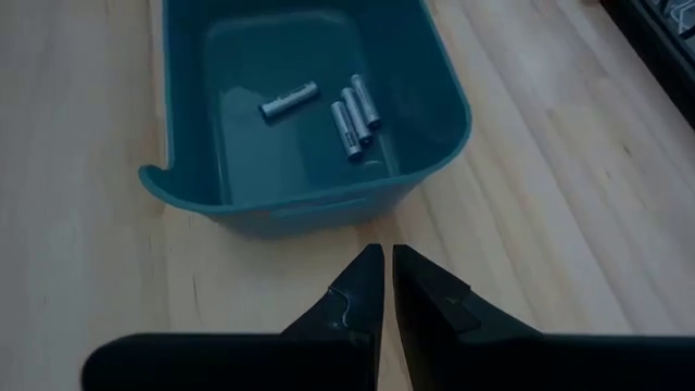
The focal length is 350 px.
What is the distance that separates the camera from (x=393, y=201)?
185 millimetres

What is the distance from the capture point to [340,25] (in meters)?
0.275

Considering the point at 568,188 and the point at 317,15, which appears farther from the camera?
the point at 317,15

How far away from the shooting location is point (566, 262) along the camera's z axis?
21.9 centimetres

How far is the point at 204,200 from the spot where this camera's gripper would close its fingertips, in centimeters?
12.4

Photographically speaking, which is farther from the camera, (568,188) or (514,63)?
(514,63)

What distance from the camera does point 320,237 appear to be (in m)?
0.213

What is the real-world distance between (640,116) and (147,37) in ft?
1.251

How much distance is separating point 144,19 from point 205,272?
0.686 ft

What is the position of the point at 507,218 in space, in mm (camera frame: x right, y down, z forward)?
(101, 14, 227)

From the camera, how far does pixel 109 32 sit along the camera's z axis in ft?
0.865

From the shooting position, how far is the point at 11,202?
0.207m

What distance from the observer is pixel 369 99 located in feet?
0.798

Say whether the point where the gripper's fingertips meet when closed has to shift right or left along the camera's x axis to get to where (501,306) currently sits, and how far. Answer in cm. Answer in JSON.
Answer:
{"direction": "right", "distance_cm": 7.7}

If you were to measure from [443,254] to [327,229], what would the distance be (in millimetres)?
72

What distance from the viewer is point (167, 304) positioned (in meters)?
0.192

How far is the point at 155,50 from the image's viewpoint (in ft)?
0.853

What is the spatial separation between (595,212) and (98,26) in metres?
0.382

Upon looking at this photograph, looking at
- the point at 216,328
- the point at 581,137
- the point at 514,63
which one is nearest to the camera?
the point at 216,328

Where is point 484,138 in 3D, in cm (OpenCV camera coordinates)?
(9.5, -4.2, 25.1)

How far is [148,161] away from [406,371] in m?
0.200

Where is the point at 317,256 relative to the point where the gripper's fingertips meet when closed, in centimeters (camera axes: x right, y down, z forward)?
(-3.0, 1.6, 9.9)

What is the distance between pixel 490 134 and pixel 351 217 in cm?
12.8

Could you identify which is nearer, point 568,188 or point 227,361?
point 227,361

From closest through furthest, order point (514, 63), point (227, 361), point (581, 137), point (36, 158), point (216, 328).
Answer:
point (227, 361) → point (216, 328) → point (36, 158) → point (581, 137) → point (514, 63)

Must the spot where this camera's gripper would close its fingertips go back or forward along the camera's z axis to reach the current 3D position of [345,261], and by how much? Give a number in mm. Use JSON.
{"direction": "forward", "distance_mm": 100}

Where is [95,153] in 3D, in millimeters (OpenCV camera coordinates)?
(-163, -28, 224)
